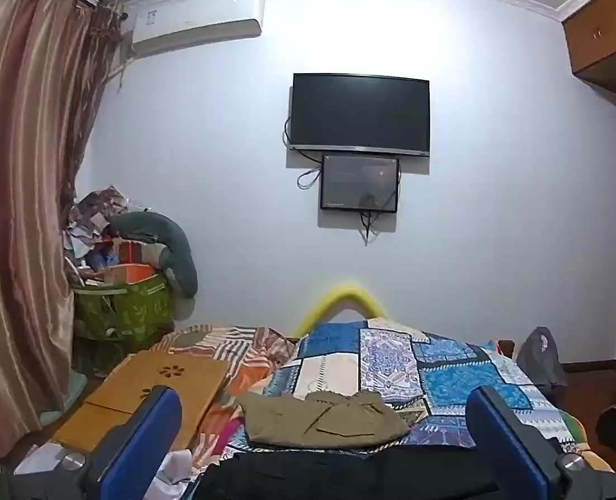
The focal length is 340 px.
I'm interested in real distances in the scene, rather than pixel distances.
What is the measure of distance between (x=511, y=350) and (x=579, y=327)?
3.784ft

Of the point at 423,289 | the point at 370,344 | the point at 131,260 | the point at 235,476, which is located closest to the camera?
the point at 235,476

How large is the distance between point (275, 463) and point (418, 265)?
153.4 centimetres

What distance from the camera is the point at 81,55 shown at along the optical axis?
5.043 feet

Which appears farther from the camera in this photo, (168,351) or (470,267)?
(470,267)

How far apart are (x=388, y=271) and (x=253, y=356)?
0.946 meters

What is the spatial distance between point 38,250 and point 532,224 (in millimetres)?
2693

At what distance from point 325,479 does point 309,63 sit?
75.59 inches

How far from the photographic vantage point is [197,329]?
52.55 inches

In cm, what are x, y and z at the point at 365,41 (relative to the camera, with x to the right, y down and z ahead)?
(30.8, -121.3, 169.4)

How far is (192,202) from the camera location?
189.4 cm

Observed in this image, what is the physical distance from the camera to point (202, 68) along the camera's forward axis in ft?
5.935

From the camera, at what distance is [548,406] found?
0.616 m

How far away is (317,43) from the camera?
5.653 feet

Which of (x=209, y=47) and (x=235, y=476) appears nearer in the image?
(x=235, y=476)

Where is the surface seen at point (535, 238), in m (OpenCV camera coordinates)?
(1.336, -0.105, 1.715)

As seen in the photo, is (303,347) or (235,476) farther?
(303,347)

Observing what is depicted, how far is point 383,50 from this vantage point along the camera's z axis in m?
1.690

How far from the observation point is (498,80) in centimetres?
163.2

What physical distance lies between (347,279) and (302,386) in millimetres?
1058

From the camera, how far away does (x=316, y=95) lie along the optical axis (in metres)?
1.700

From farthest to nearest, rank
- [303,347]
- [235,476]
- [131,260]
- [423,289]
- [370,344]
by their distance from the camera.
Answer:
[423,289] > [131,260] > [303,347] > [370,344] > [235,476]

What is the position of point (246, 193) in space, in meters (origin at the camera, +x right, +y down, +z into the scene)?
(-0.340, -0.318, 1.862)
